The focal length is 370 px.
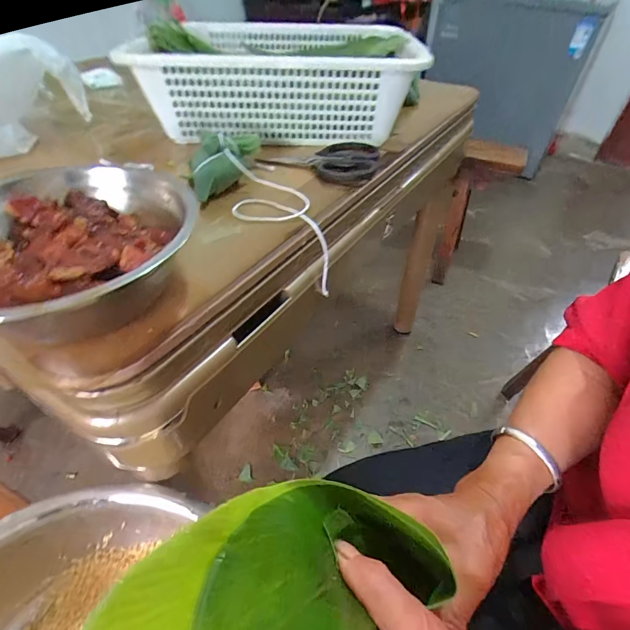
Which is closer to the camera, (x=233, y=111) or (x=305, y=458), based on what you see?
(x=233, y=111)

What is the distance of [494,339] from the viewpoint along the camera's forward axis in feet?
4.471

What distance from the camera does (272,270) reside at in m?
0.378

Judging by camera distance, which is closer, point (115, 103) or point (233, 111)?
point (233, 111)

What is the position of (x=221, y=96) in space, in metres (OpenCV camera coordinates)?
(-0.132, -0.308, 0.520)

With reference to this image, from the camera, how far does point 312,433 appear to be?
1037 mm

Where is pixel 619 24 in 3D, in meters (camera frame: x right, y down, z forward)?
(1.492, -1.424, 1.806)

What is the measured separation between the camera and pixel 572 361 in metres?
0.331

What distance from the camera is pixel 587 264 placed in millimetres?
1726

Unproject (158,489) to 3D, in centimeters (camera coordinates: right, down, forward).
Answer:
(-16.4, 18.3, 38.5)

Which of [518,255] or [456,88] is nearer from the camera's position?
[456,88]

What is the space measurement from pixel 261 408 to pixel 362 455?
0.312 meters

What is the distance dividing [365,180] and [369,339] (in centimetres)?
96.9

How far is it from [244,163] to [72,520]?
17.18 inches

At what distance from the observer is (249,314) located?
38.4 centimetres

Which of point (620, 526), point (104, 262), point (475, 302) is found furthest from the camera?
point (475, 302)

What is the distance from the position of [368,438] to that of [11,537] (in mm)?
838

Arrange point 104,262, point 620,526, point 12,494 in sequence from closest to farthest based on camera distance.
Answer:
point 620,526 < point 104,262 < point 12,494

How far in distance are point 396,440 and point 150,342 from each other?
90.8cm

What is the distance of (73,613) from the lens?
0.373 metres

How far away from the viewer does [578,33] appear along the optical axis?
1.735 metres

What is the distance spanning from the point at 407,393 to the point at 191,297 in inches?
36.70

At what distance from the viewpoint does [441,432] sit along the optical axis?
1.071 m
